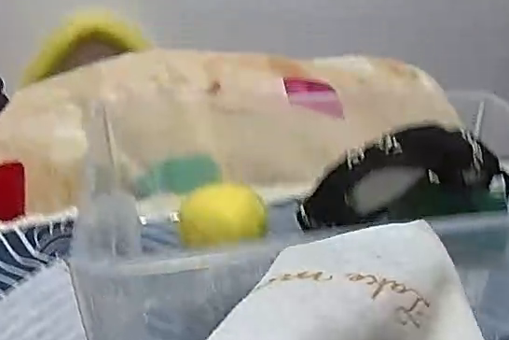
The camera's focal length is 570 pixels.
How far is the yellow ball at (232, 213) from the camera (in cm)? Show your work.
Real size: about 4.7 cm
Endpoints: (177, 218), (268, 210)
Apparent size = sqrt((268 - 177)^2 + (218 - 210)^2) = 91 px
Distance = focal length * real size / apparent size = 570 * 4.7 / 91 = 29.4 cm
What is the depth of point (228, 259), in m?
0.19
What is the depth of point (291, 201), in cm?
37.5
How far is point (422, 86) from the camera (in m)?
0.92
